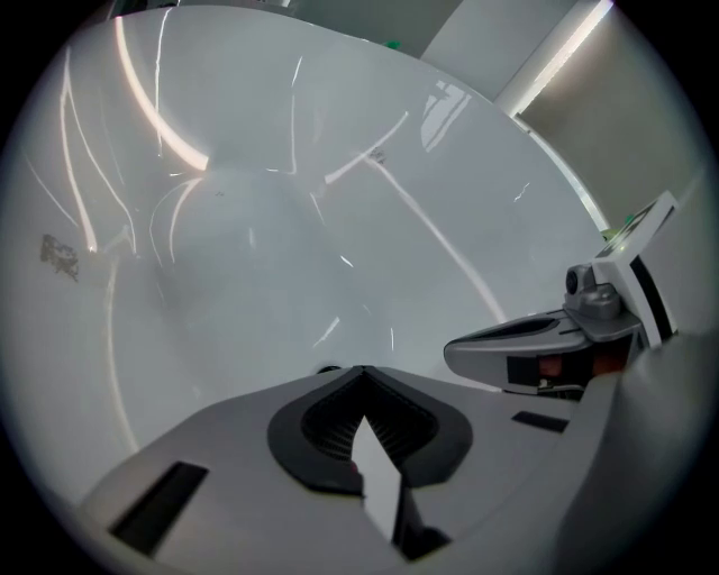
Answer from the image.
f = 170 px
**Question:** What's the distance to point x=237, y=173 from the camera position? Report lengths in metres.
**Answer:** approx. 0.357 m

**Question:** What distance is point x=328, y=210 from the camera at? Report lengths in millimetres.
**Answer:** approx. 392 mm

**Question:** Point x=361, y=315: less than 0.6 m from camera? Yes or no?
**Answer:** yes

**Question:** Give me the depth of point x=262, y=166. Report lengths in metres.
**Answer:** approx. 0.391 m

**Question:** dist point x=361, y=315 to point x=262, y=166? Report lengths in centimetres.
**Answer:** approx. 49.7 cm

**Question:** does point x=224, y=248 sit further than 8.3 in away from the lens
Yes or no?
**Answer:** yes

